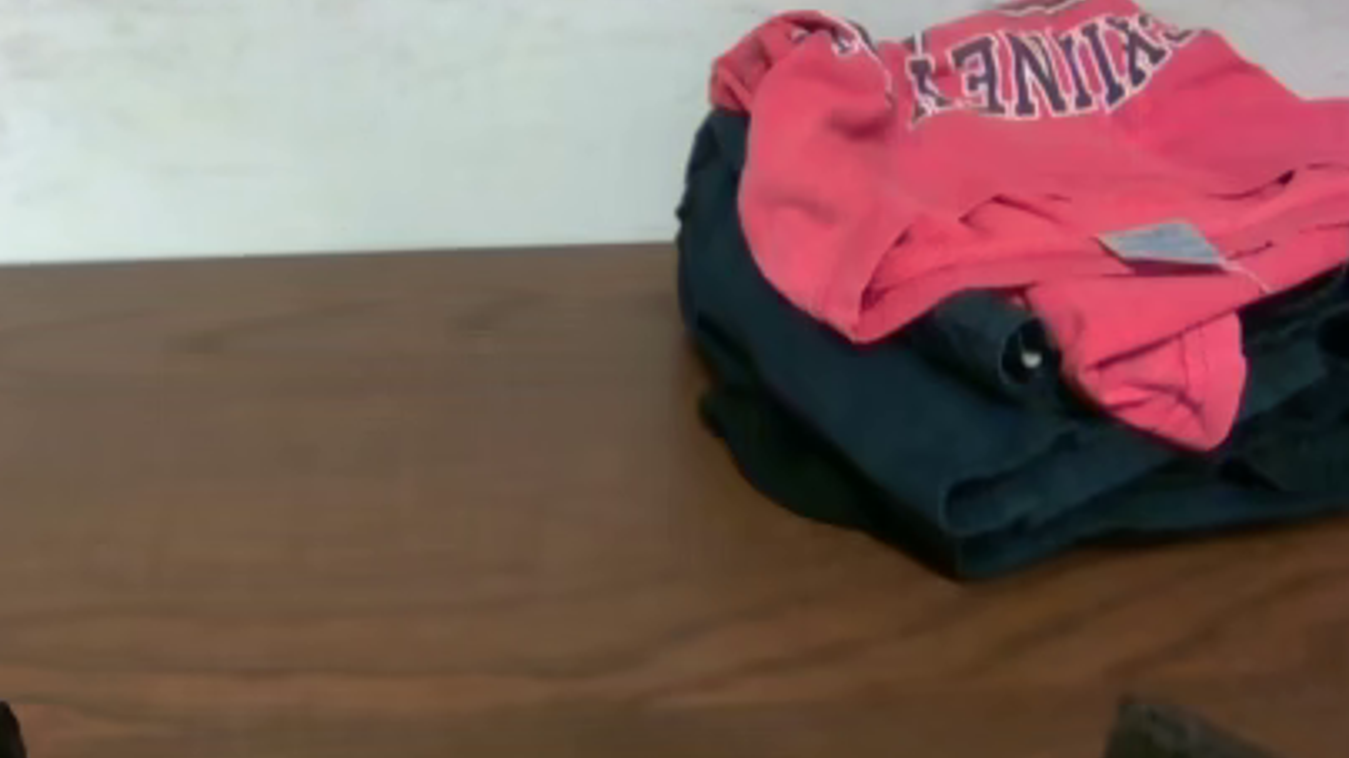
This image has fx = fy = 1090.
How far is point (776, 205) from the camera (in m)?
0.400
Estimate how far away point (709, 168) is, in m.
0.466
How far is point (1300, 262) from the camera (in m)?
0.344
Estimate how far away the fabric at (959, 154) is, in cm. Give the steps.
True size ≈ 23.5 cm
Endpoints: (715, 77), (1324, 269)
Apparent size = √((1324 - 715)² + (269 - 77)²) = 639 px
Distance from the camera = focal length × true size / apparent size = 1090 × 23.5 / 639 = 40.1 cm
